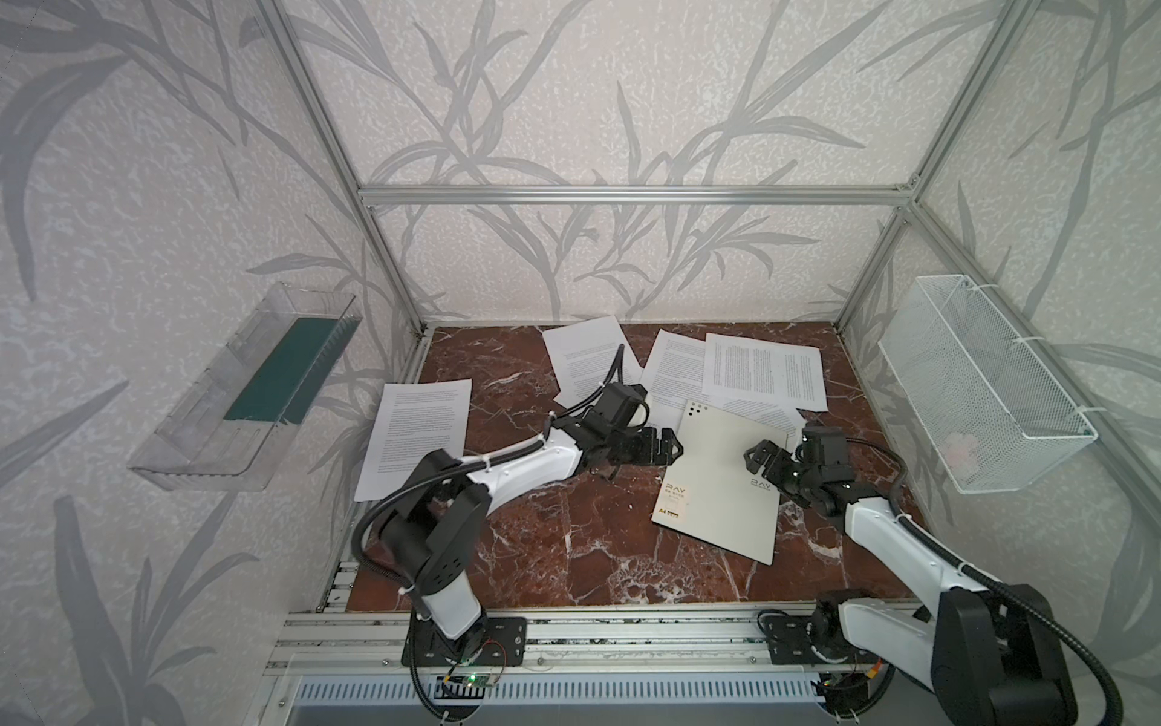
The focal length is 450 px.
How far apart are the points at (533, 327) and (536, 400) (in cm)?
24.4
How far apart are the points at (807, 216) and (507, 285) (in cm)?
75.9
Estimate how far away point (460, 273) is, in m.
1.15
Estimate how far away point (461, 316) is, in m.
1.25
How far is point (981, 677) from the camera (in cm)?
40.6
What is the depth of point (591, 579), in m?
0.83
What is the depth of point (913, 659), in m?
0.51
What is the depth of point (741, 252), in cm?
111.6
